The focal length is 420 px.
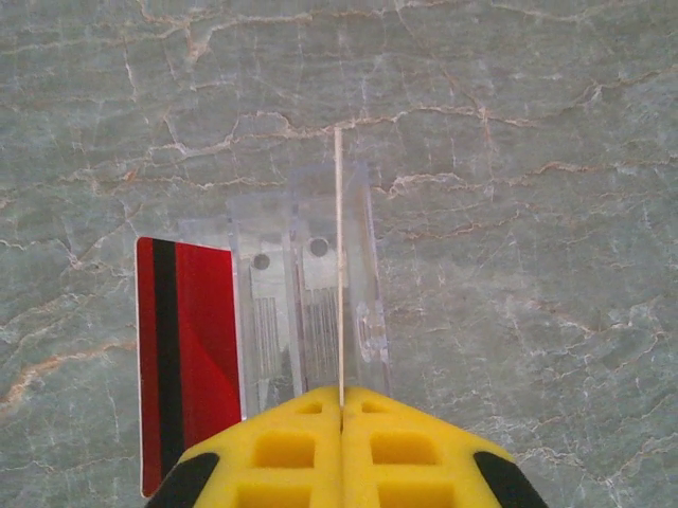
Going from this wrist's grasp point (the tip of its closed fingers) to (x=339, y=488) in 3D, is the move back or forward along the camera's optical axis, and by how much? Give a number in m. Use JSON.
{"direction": "back", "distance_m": 0.037}

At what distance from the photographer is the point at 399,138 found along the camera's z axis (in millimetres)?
227

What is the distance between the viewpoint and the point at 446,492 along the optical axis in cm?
5.9

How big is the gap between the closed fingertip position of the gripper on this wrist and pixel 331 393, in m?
0.010

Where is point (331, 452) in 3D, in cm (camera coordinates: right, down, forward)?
(-0.2, 3.2, 6.4)

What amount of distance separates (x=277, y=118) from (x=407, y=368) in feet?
0.494

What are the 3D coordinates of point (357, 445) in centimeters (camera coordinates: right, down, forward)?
(0.2, 3.1, 6.6)

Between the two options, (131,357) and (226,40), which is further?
(226,40)

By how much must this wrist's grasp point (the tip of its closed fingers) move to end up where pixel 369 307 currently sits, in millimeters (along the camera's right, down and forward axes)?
(13, -6, 117)

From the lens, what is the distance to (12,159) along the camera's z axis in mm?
222

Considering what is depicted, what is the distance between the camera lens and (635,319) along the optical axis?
0.701ft

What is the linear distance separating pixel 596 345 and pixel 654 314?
3.5 centimetres

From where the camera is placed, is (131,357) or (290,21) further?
(290,21)

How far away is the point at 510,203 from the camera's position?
22.2 centimetres

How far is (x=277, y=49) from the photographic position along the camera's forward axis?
0.234 m

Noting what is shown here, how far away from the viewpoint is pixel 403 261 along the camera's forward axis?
0.710 ft

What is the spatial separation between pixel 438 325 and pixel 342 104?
0.130 m

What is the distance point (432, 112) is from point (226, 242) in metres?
0.133

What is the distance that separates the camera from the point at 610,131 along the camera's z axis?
0.230 meters

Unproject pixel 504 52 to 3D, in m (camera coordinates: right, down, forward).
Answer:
(0.093, -0.114, 0.237)

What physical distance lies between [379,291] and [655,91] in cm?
19.6

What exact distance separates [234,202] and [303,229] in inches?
1.58

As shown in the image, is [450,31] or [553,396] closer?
[553,396]

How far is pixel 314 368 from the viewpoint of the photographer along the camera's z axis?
0.199 meters

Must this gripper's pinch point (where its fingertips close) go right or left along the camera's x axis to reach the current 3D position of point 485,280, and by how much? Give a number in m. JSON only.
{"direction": "right", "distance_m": 0.074}
